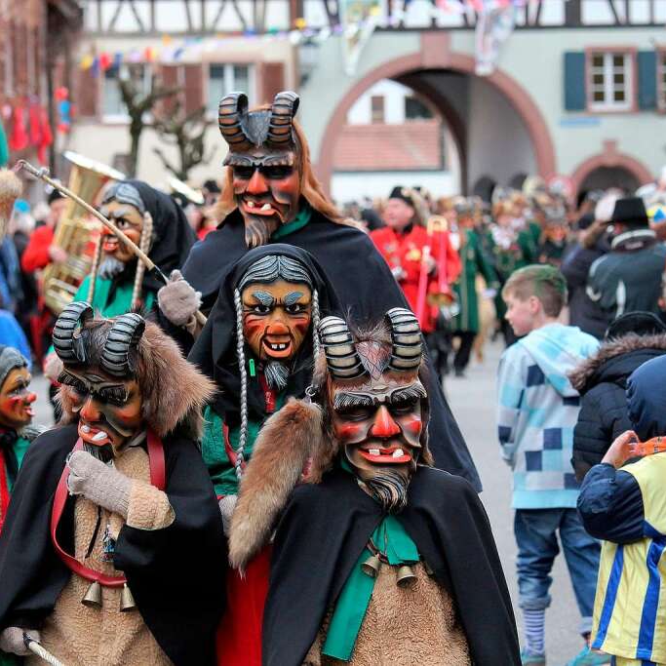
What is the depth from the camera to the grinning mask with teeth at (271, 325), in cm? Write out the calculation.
Edge pixels: (273, 254), (281, 390)
Real size across the line of sight ≈ 40.2 cm
Size in the image = √((281 − 273)² + (390 − 254)²) = 136 px
Focal length ≈ 1820 px
Depth = focal length × real size ÷ size in the image = 1820 × 40.2 ÷ 136 = 538.0 cm
